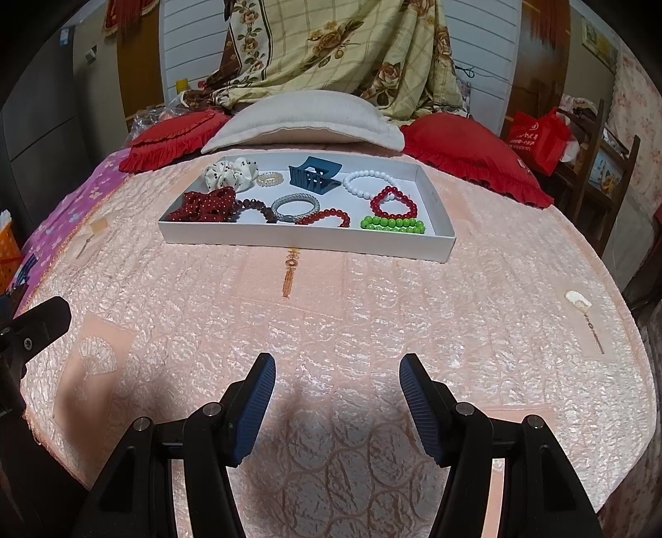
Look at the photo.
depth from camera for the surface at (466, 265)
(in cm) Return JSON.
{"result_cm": 25.5}

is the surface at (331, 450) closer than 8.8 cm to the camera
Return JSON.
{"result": false}

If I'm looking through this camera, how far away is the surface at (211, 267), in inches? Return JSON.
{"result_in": 9.4}

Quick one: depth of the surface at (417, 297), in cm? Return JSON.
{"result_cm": 22.3}

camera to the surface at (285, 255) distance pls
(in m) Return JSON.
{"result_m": 0.252}

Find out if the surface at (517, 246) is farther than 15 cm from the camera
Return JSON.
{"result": true}

